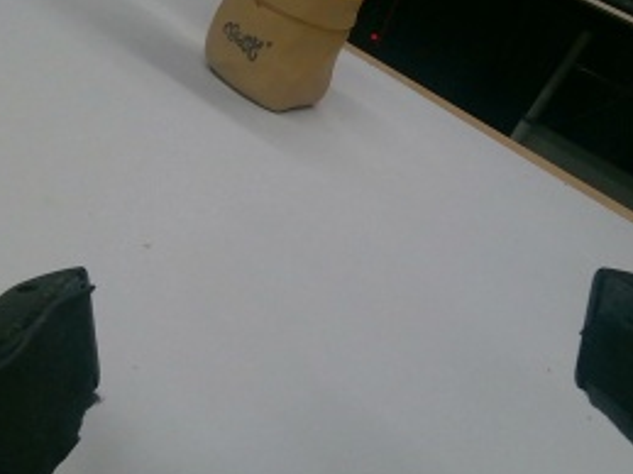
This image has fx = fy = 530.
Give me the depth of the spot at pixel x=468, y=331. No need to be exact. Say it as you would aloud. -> Twenty-three centimetres.
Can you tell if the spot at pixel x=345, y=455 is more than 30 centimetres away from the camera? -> Nope.
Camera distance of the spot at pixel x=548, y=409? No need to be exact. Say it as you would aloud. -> Twenty-one centimetres.
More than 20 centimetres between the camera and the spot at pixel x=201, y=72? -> Yep.
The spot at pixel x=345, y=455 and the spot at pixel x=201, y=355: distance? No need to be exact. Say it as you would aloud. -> Six centimetres.
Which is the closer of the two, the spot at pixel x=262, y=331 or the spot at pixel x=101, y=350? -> The spot at pixel x=101, y=350.
